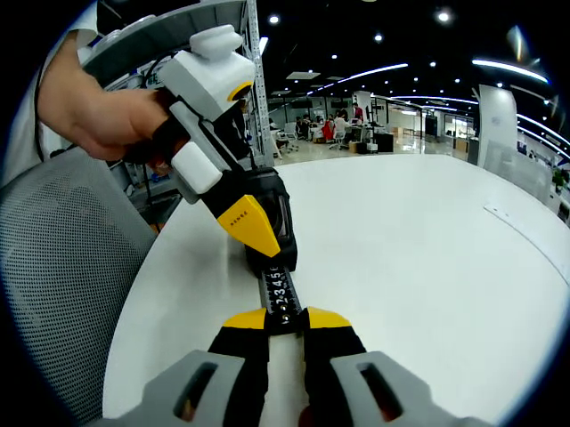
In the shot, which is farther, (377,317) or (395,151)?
(395,151)

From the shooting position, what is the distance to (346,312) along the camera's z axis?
122mm

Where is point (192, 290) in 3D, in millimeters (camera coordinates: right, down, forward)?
(-91, 67, 153)

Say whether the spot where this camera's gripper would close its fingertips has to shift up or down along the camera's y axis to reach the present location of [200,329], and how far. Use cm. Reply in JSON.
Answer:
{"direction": "down", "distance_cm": 2.3}

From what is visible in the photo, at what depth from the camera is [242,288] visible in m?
0.154

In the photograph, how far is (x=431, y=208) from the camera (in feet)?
0.783

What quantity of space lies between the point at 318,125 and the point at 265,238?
18.694ft

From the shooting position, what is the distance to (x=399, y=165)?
475 mm

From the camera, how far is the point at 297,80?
4616mm

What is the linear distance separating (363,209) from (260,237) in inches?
7.00

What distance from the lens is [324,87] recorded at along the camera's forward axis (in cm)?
498.3

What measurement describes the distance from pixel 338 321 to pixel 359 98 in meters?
6.433

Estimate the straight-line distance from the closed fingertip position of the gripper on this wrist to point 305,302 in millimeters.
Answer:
14

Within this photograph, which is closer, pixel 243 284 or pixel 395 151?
pixel 243 284

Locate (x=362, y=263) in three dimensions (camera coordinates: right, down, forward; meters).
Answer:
(0.070, 0.041, 0.165)

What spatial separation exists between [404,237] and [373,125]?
15.093 feet

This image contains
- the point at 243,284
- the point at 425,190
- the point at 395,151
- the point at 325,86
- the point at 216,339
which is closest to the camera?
the point at 216,339

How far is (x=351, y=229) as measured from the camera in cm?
21.8

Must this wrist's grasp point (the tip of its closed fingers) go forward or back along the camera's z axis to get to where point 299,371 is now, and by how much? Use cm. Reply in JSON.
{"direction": "back", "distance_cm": 3.8}

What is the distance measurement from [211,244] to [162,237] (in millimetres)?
104

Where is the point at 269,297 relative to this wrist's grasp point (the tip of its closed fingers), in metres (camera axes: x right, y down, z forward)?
(-0.018, -0.007, -0.001)

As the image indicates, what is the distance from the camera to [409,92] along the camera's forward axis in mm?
4259

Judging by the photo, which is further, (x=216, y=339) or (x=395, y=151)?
(x=395, y=151)

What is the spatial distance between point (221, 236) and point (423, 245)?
24.6cm

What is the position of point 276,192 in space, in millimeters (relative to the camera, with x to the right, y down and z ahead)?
(-11, -24, 162)

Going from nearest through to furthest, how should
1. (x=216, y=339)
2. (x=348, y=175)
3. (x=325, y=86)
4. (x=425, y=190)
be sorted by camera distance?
(x=216, y=339) → (x=425, y=190) → (x=348, y=175) → (x=325, y=86)

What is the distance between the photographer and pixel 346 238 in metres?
0.202
